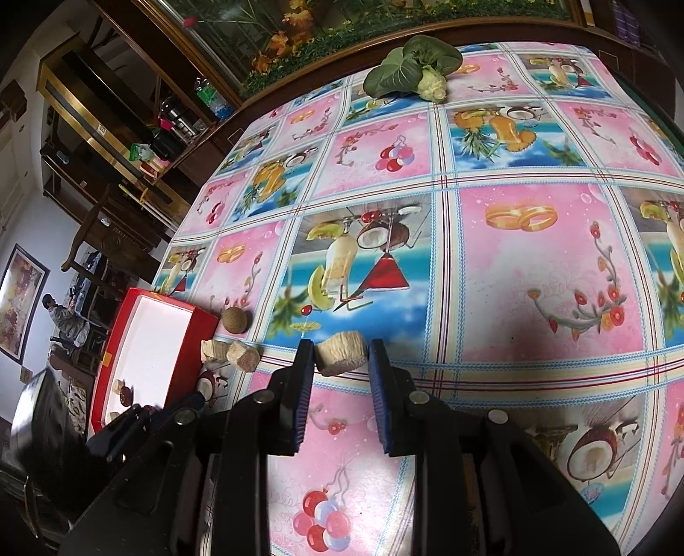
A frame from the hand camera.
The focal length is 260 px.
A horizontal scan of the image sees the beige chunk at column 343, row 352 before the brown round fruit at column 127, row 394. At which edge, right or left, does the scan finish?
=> left
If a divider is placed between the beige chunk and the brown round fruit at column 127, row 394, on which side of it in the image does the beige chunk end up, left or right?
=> right
